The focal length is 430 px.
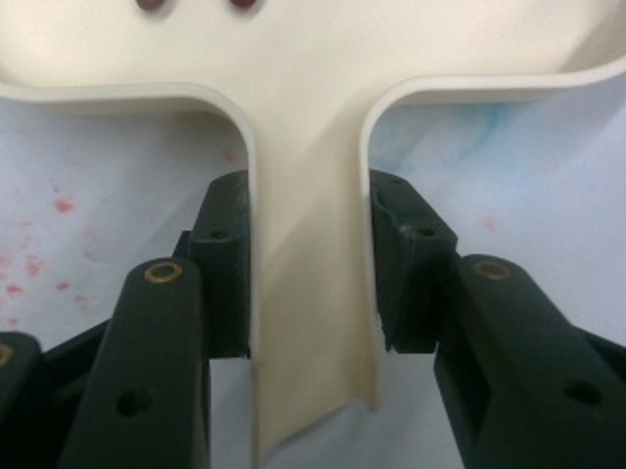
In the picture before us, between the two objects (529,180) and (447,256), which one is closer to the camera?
(447,256)

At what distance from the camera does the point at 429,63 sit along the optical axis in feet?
0.342

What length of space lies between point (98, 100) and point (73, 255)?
0.151ft

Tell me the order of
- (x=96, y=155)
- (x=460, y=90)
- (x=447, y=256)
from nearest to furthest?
1. (x=447, y=256)
2. (x=460, y=90)
3. (x=96, y=155)

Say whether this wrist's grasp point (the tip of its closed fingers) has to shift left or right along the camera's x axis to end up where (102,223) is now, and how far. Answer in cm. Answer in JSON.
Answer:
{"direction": "left", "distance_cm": 5.3}

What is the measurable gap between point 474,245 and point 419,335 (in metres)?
0.052

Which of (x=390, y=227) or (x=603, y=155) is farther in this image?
(x=603, y=155)

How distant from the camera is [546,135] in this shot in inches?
4.58

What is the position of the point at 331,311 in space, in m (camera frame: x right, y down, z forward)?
(0.004, 0.018, 0.098)

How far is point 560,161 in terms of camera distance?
0.117m

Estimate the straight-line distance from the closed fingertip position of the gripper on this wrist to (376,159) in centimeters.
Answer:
2.4

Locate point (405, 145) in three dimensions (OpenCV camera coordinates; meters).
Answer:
(0.024, -0.023, 0.114)

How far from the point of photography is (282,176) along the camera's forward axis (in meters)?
0.101

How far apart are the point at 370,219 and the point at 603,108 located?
0.079m

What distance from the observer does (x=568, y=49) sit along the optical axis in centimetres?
10.6

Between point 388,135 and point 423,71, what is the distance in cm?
1.7

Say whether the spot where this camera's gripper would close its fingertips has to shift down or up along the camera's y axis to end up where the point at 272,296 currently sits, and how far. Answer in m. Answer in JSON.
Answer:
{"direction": "down", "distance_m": 0.019}

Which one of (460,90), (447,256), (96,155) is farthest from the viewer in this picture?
(96,155)

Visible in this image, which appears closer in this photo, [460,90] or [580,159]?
[460,90]

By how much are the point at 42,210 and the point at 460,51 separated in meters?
0.114

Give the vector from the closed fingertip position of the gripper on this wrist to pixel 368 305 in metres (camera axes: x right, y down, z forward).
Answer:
(0.014, 0.019, -0.019)

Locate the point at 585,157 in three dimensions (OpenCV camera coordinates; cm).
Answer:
(7.2, -2.1, 11.7)

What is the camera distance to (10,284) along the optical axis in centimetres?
10.8

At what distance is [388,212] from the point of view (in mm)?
77

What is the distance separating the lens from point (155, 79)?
0.100 m

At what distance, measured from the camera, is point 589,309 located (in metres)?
0.118
